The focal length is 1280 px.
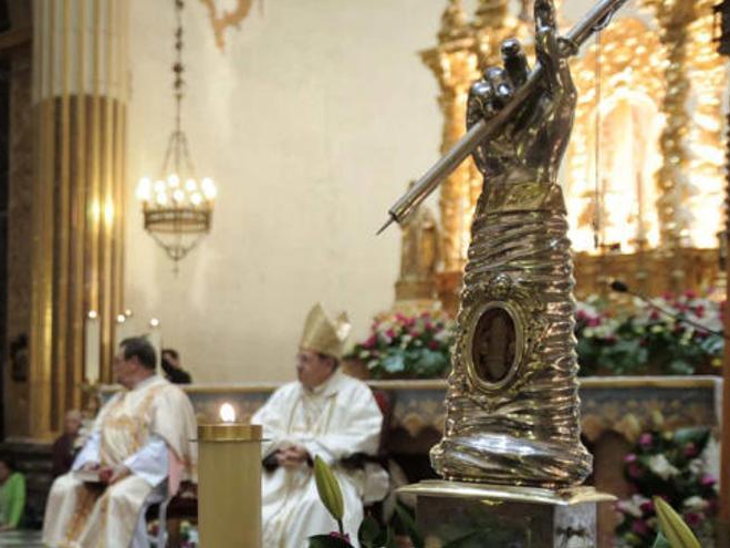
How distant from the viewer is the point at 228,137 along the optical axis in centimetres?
1281

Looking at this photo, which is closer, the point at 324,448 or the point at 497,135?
the point at 497,135

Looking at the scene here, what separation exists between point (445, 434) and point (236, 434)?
712 mm

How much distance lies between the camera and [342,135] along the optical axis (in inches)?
500

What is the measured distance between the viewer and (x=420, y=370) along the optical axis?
8.34 meters

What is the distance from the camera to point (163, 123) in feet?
40.9

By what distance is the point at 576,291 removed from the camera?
8.78 m

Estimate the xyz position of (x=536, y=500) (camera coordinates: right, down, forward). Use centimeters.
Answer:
(27, 36, 205)

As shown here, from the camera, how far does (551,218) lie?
2.28 meters

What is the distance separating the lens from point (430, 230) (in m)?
10.0

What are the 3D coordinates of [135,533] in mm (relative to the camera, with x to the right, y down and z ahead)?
(-1096, 1237, 6118)

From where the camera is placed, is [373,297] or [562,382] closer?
[562,382]

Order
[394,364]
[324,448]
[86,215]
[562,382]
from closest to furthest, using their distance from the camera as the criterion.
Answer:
1. [562,382]
2. [324,448]
3. [394,364]
4. [86,215]

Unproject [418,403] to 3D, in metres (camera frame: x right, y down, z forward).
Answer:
(0.27, 0.66, 6.55)

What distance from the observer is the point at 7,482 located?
37.2ft

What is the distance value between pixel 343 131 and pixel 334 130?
9 centimetres

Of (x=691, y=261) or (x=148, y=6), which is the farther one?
(x=148, y=6)

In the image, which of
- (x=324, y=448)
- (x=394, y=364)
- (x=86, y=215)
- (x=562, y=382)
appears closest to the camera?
(x=562, y=382)

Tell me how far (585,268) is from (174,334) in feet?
15.7

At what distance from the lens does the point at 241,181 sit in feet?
41.9

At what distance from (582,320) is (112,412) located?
288 cm

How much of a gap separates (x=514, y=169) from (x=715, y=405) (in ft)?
12.2

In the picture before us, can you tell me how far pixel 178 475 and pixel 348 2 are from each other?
7561 millimetres
